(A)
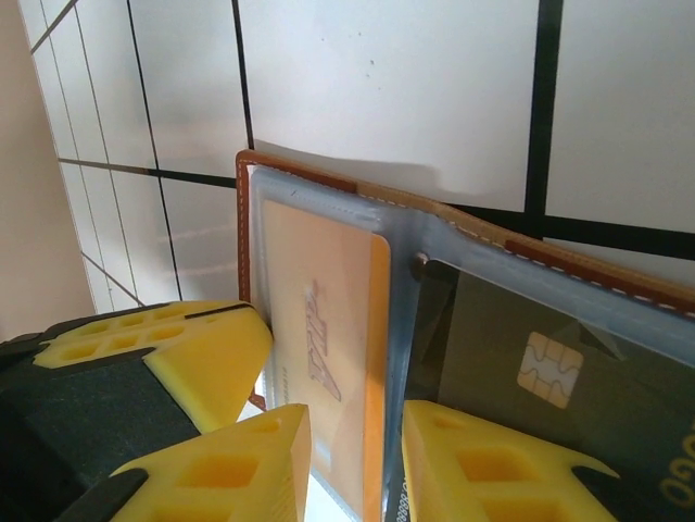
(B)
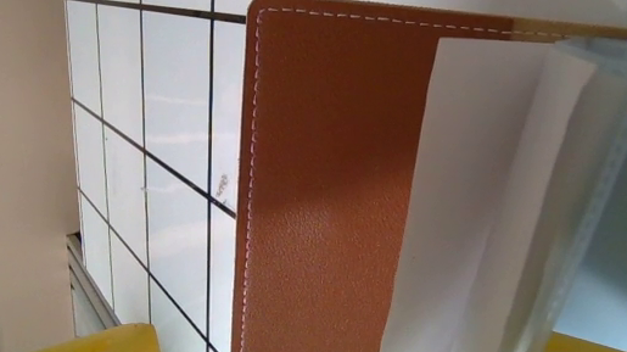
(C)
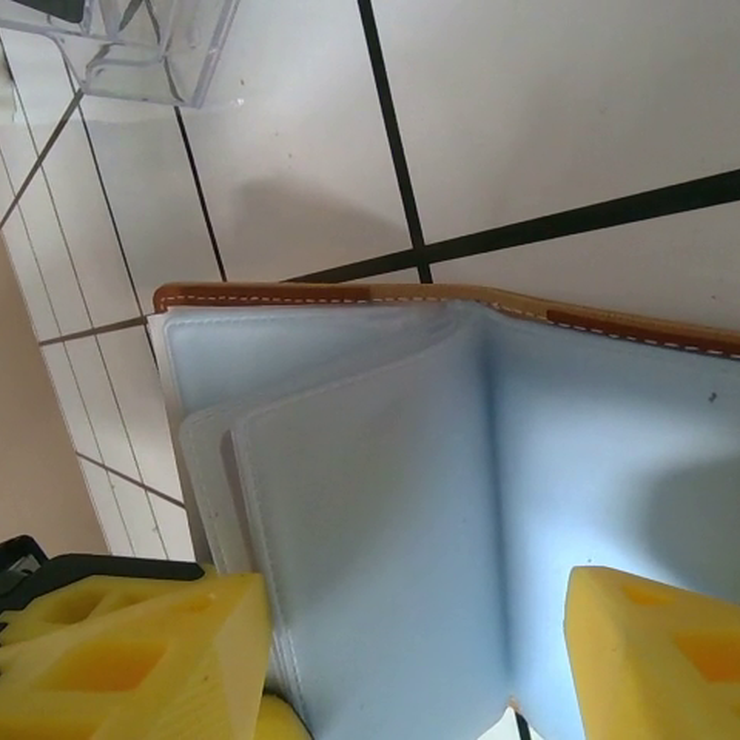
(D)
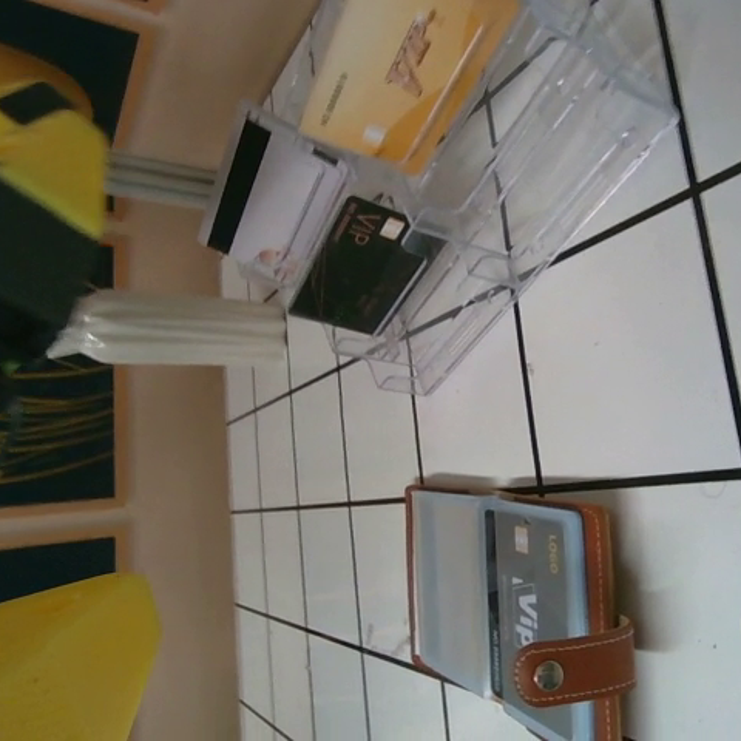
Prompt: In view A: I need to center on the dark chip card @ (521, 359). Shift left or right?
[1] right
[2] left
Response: 1

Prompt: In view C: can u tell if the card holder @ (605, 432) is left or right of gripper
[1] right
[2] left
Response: 1

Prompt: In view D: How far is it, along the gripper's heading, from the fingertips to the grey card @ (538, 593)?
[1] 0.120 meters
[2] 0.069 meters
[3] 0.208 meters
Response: 1

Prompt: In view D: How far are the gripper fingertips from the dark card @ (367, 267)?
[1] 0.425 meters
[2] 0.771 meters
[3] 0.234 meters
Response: 3

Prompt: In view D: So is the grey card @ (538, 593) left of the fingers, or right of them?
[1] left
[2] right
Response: 2

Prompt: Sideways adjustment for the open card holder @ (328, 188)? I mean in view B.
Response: 0.003 meters to the right.

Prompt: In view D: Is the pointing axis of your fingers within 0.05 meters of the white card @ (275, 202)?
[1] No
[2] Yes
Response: 1

